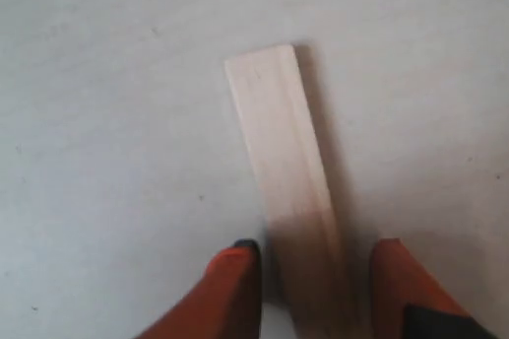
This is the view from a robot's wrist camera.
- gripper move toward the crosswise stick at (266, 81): 1.4 cm left; 4.3 cm up; 2.3 cm forward
